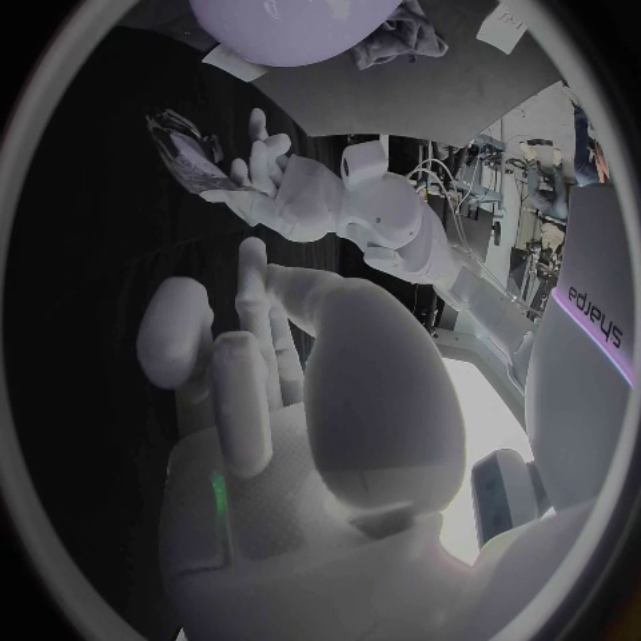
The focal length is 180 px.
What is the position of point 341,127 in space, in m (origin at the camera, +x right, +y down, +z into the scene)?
(0.095, -0.567, 0.514)

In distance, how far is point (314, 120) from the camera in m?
0.47

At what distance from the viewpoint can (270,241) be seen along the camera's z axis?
103.4 centimetres

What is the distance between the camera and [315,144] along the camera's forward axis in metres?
1.44

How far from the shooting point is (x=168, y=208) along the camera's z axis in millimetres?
414

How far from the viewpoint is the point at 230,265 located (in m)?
0.75

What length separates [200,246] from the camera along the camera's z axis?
1.874 feet

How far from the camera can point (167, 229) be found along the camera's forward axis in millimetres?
426

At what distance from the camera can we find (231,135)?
0.57 meters

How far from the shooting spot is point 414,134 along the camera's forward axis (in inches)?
17.76
